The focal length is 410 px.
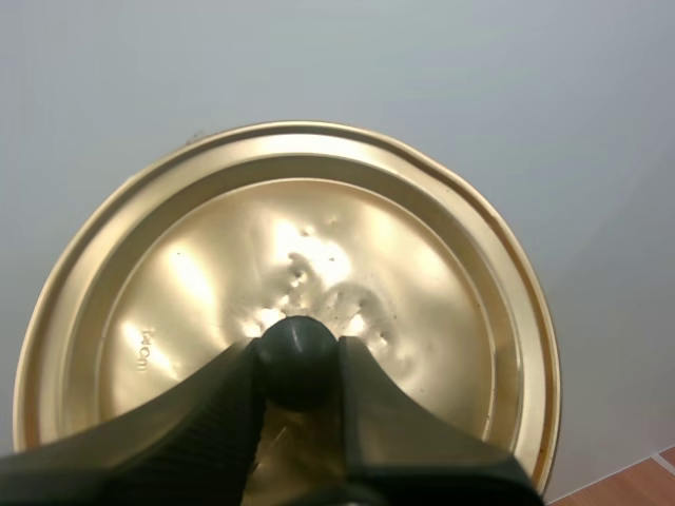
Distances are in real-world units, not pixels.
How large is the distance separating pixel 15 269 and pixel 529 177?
450 millimetres

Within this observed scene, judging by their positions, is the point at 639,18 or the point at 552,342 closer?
the point at 552,342

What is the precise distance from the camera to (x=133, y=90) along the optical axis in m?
0.29

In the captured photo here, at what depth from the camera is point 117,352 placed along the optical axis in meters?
0.13

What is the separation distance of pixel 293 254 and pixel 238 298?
0.078ft

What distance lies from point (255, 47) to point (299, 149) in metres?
0.20

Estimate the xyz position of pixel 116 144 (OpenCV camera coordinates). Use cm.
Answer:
(-16.9, -7.9, 30.1)

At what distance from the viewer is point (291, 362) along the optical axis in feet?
0.37

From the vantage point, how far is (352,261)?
0.467 feet

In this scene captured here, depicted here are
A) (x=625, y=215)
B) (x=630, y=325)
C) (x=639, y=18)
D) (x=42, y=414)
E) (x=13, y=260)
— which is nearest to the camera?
(x=42, y=414)

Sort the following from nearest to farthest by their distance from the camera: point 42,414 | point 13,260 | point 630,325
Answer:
point 42,414 < point 13,260 < point 630,325

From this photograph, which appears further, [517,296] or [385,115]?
[385,115]

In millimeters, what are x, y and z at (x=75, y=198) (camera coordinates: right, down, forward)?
(-202, -40, 305)

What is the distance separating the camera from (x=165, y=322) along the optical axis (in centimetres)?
13.6

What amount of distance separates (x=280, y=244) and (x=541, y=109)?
342 millimetres

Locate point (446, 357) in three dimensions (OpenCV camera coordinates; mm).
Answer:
(34, 36, 139)

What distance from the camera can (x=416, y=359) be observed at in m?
0.14

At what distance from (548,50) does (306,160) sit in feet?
1.09

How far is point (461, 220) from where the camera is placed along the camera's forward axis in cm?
14.1

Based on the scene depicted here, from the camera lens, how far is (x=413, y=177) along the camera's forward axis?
0.473ft

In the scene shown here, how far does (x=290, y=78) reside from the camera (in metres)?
0.32

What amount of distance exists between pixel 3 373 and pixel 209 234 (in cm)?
31.5
